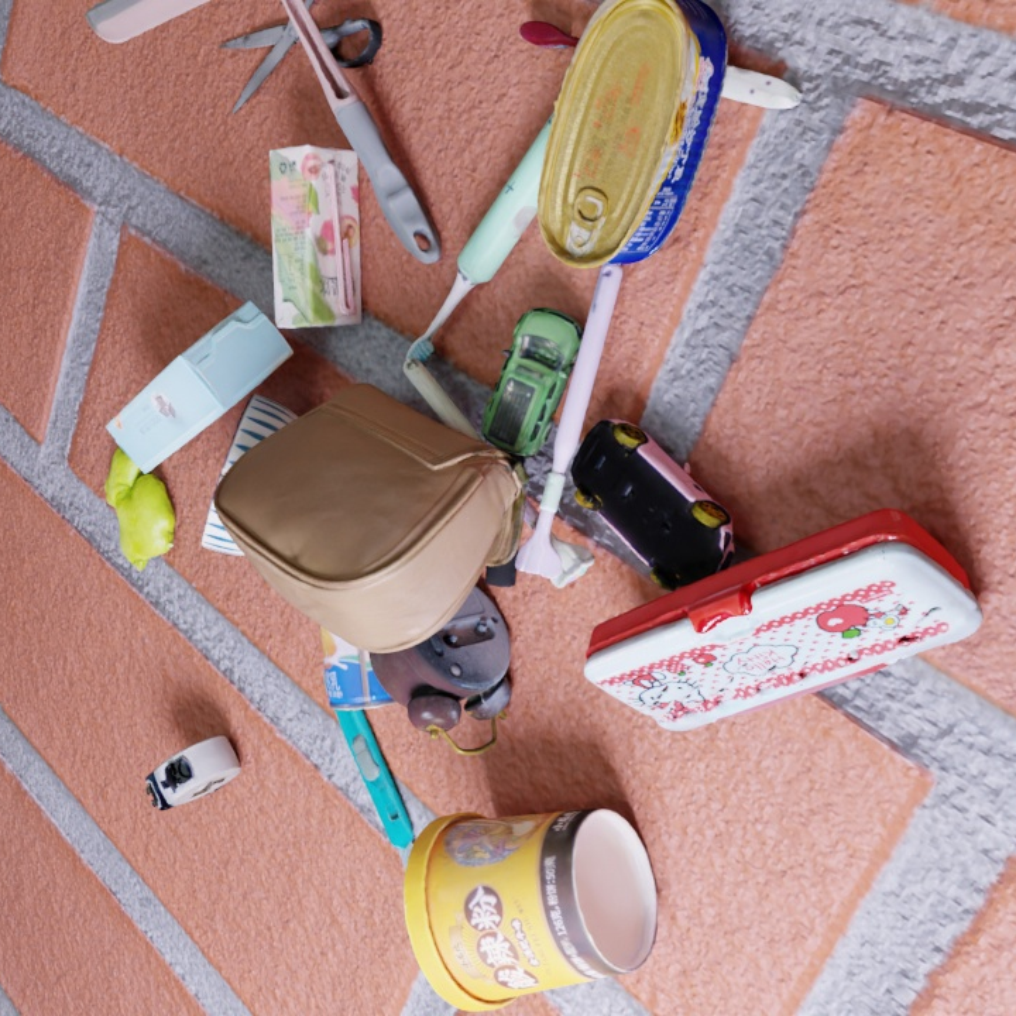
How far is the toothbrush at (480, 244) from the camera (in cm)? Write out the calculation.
Opposite edges: (544, 152), (408, 360)
Real span across the line of sight ~ 15.4 cm
Span in the image = sqrt((544 - 408)**2 + (360 - 152)**2) = 249 px
Focal length ~ 1290 px
Depth = focal length * real span / span in the image = 1290 * 15.4 / 249 = 79.8 cm
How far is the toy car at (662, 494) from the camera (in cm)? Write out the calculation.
Opposite edges: (586, 435), (722, 570)
Real span across the line of sight ~ 10.9 cm
Span in the image = sqrt((722 - 586)**2 + (570 - 435)**2) = 192 px
Depth = focal length * real span / span in the image = 1290 * 10.9 / 192 = 73.2 cm
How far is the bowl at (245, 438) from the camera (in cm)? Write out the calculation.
Opposite edges: (275, 401), (215, 552)
Real span across the line of sight ~ 11.7 cm
Span in the image = sqrt((275 - 215)**2 + (552 - 401)**2) = 162 px
Depth = focal length * real span / span in the image = 1290 * 11.7 / 162 = 93.2 cm
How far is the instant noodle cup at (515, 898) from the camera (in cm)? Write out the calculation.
Opposite edges: (404, 909), (657, 909)
Real span across the line of sight ~ 15.1 cm
Span in the image = 657 - 404 = 253 px
Depth = focal length * real span / span in the image = 1290 * 15.1 / 253 = 77.0 cm
